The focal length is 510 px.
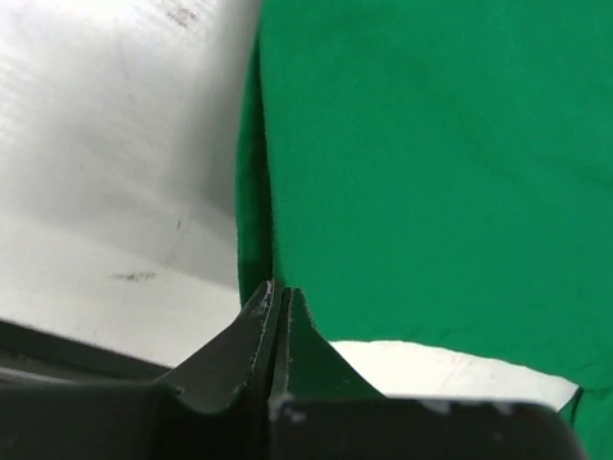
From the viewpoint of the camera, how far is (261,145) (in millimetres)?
212

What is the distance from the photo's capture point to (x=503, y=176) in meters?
0.276

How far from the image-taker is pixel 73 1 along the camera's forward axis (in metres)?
0.166

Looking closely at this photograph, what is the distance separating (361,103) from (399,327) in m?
0.135

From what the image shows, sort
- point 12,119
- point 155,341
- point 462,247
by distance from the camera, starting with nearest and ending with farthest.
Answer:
1. point 12,119
2. point 155,341
3. point 462,247

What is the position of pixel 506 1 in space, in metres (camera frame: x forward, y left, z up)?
(0.232, -0.091, 0.104)

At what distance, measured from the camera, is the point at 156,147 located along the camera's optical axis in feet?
0.643

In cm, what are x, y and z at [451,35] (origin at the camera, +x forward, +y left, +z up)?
(22.5, -6.4, 8.6)

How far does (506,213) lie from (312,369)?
0.235 m

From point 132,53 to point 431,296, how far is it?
7.98 inches

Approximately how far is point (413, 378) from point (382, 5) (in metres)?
0.219

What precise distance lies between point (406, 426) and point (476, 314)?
30.3cm

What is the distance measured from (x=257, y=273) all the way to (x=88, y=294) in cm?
7.4

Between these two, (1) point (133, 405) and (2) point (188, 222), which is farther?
(2) point (188, 222)

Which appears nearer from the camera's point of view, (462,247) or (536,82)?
(536,82)

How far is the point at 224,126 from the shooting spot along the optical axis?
0.204 m

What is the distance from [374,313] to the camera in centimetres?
27.7

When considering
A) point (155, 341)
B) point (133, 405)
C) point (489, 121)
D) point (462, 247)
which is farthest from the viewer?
point (462, 247)

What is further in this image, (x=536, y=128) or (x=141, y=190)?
(x=536, y=128)

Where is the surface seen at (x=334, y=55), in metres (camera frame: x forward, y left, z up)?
(0.209, -0.012, 0.072)

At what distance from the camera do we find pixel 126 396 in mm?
33

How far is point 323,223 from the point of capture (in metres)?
0.239

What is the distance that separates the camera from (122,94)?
7.22 inches
